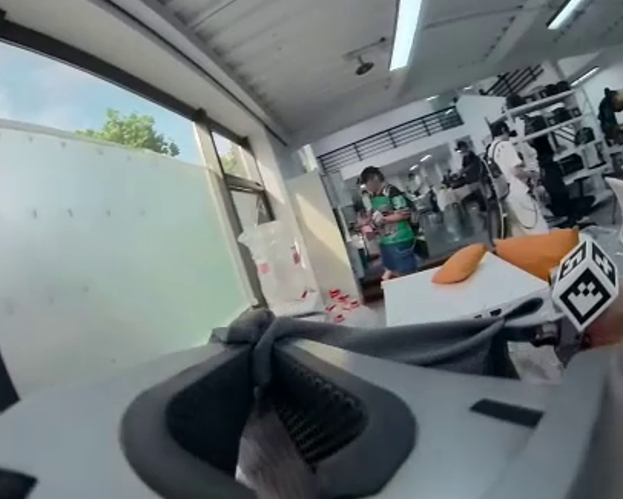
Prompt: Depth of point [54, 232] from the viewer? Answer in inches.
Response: It's 20.7 inches away.

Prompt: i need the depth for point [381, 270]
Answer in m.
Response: I'd estimate 3.713 metres.

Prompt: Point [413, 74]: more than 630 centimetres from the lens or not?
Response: No.

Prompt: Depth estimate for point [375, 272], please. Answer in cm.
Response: 372.9 centimetres.

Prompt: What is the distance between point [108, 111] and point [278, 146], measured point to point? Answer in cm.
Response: Just about 233.5 centimetres.

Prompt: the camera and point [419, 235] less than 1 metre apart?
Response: No.

